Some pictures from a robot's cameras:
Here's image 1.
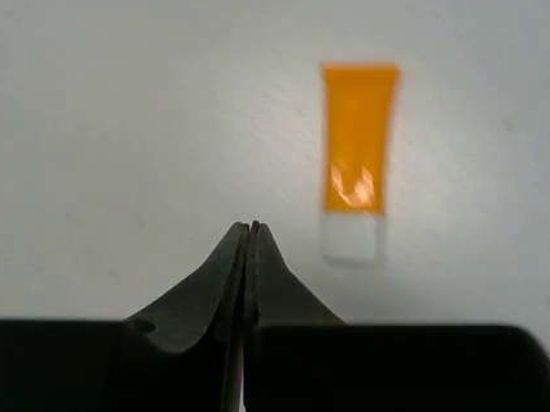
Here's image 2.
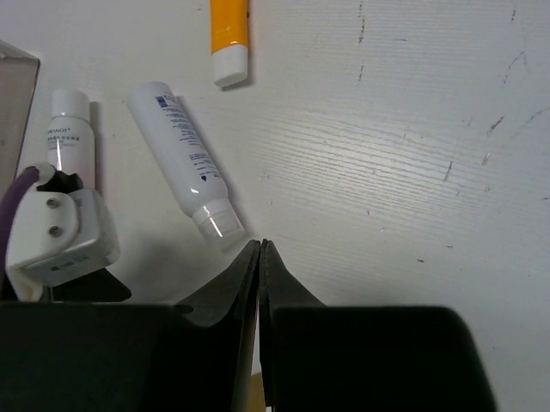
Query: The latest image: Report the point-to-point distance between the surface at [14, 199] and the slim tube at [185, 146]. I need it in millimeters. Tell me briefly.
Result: 138 mm or so.
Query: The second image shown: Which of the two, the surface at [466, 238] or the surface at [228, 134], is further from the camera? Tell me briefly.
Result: The surface at [228, 134], it's more distant.
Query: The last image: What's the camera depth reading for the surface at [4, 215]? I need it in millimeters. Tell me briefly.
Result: Somewhere near 160 mm.
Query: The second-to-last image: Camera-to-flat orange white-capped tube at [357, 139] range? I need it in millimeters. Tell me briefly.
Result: Close to 295 mm.
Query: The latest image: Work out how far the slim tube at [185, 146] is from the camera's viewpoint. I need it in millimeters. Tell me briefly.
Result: It's about 284 mm away.
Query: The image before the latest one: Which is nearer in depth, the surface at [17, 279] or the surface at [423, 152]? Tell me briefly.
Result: It looks like the surface at [423, 152] is nearer.
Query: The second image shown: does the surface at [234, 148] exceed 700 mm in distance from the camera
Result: no
